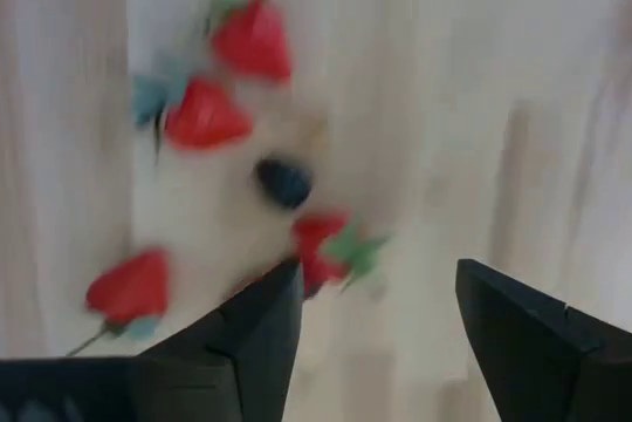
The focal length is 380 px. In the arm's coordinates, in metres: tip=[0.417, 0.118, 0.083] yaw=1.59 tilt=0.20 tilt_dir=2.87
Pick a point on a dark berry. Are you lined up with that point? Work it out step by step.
Dark berry: pixel (283, 182)
Where the gripper would land: (365, 218)
Gap right in the picture ≈ -0.041 m
Gap up in the picture ≈ 0.020 m
Picture right, in the arm's axes = (cos(yaw), sin(yaw)) = (cos(1.59), sin(1.59)) = (-0.019, 1.000)
Picture up, in the arm's axes = (-sin(yaw), cos(yaw)) = (-1.000, -0.019)
Move = gap right · picture right + gap up · picture up = -0.041 · (-0.019, 1.000) + 0.020 · (-1.000, -0.019) = (-0.019, -0.041) m
New position = tip + move = (0.417, 0.118) + (-0.019, -0.041) = (0.398, 0.077) m
Length of the move = √((-0.019)² + (-0.041)²) = 0.045 m
Lined up (within 0.02 m)? 0.045 ≥ 0.02, so no
